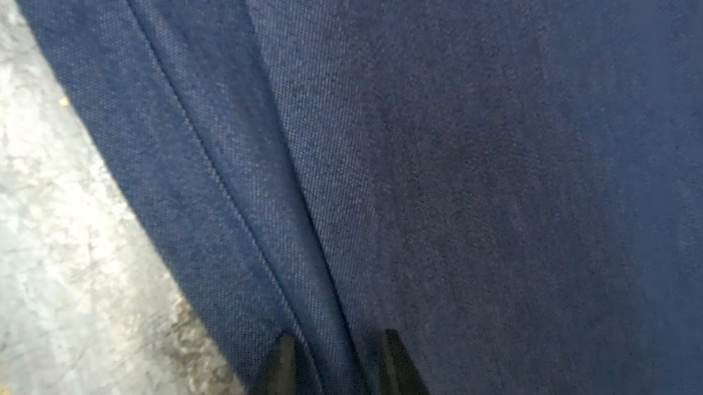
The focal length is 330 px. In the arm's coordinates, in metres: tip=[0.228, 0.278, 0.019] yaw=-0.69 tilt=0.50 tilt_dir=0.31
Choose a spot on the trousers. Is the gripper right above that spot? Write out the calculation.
Trousers: at (398, 83)
Where the gripper would land: (331, 349)
Error right in the image: about 0.024 m
Error up in the image: about 0.073 m
Image right, in the arm's axes = (cos(yaw), sin(yaw)) = (cos(-0.69), sin(-0.69)) = (0.771, -0.637)
Image up, in the arm's axes = (-sin(yaw), cos(yaw)) = (0.637, 0.771)
Move = error right * image right + error up * image up = 0.024 * (0.771, -0.637) + 0.073 * (0.637, 0.771) = (0.065, 0.041) m
Goal = tip + move = (0.228, 0.278) + (0.065, 0.041) = (0.293, 0.319) m
Length of the move = sqrt(0.065^2 + 0.041^2) = 0.077 m
Lined up (within 0.02 m)? 0.077 >= 0.02, so no
